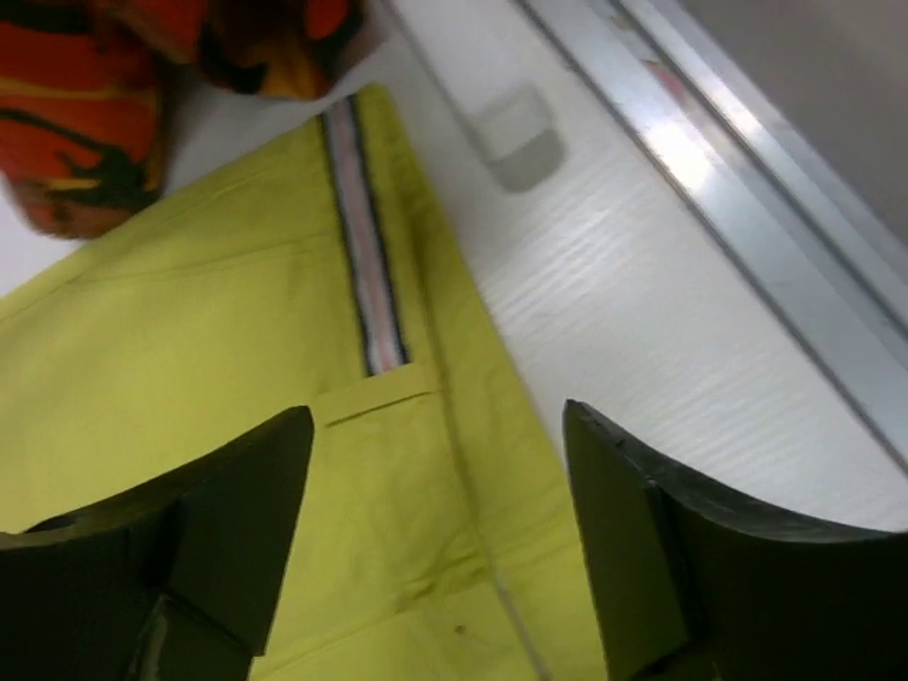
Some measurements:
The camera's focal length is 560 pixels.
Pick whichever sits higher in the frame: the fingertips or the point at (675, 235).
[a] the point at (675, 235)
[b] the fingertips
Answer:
a
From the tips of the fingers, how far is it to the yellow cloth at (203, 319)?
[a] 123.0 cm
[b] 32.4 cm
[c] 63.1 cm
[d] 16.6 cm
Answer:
d
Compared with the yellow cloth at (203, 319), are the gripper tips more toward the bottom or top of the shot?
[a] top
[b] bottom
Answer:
b
